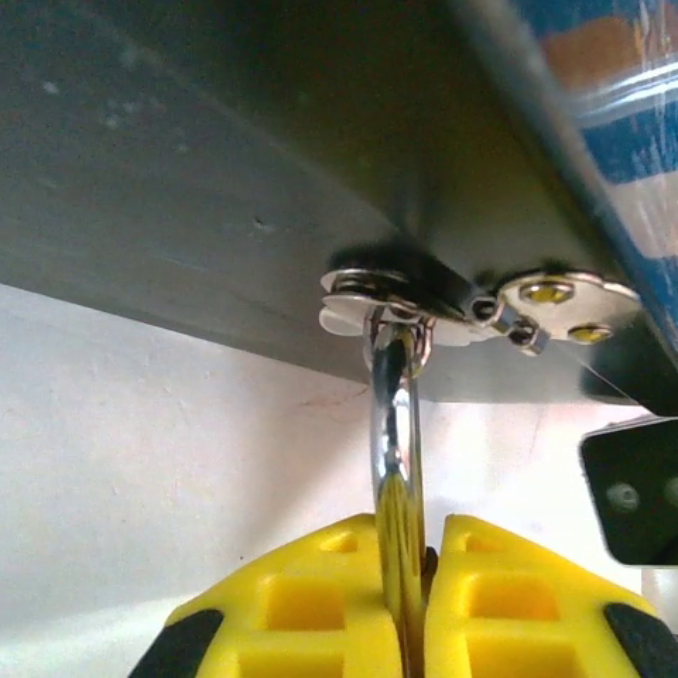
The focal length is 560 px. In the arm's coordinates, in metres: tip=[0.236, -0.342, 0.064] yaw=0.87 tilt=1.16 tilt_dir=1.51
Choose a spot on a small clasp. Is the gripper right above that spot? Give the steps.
Small clasp: pixel (404, 304)
Where the gripper would land: (229, 516)
Error right in the image ~ -0.022 m, ignoring height (the point only appears right of the landing spot because of the viewpoint)
Error up in the image ~ 0.036 m
Image right, in the arm's axes = (cos(yaw), sin(yaw)) = (cos(0.87), sin(0.87)) = (0.645, 0.764)
Image up, in the arm's axes = (-sin(yaw), cos(yaw)) = (-0.764, 0.645)
Move = error right * image right + error up * image up = -0.022 * (0.645, 0.764) + 0.036 * (-0.764, 0.645) = (-0.042, 0.006) m
Target = tip + move = (0.236, -0.342) + (-0.042, 0.006) = (0.194, -0.336) m
Distance to move = sqrt((-0.042)**2 + 0.006**2) = 0.042 m
Lined up (within 0.02 m)? 0.042 >= 0.02, so no
